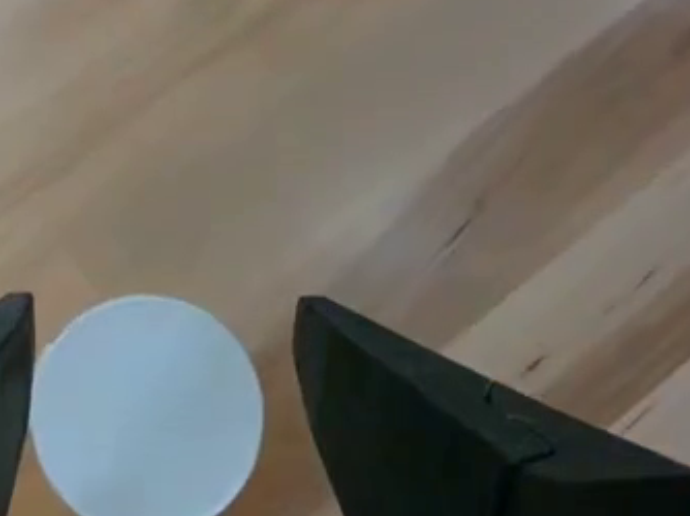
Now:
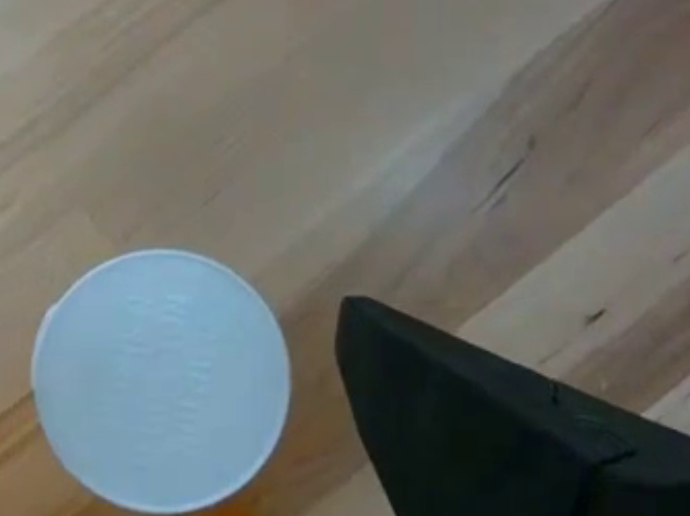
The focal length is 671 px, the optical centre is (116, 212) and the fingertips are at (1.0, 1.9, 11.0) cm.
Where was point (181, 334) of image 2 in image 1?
[165, 373]
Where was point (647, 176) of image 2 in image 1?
[579, 236]
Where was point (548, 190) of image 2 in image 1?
[493, 246]
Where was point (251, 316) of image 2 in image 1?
[227, 357]
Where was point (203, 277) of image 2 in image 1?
[185, 321]
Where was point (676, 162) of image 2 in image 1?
[604, 223]
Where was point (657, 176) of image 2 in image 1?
[588, 236]
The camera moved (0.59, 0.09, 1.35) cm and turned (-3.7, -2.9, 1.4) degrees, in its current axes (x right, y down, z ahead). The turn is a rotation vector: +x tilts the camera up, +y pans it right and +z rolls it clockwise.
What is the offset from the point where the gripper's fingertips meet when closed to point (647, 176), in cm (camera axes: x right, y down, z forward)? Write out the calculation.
Match in image 1: (579, 236)
Lens distortion: small, but the shift is too small to rely on once the turn is undone
Depth ≈ 18.6 cm
Right of the camera ≈ 15.0 cm
Down from the camera ≈ -1.0 cm
Offset = (right, down, depth) − fingertips = (15.0, -1.0, 18.6) − (1.0, 1.9, 11.0) = (14.0, -2.9, 7.6) cm
Between the fingers? no
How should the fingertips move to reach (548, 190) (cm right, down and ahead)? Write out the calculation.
Match in image 1: (493, 246)
Lens distortion: small
With the camera's turn undone = (493, 246) rotated by (3.7, 2.9, -1.4) degrees = (539, 193)
Parallax in x = 539 − 548 = -9 px, too small to triangulate
Depth ≈ 18.7 cm
Right of the camera ≈ 12.2 cm
Down from the camera ≈ -0.6 cm
Offset = (right, down, depth) − fingertips = (12.2, -0.6, 18.7) − (1.0, 1.9, 11.0) = (11.2, -2.5, 7.7) cm
Between the fingers? no
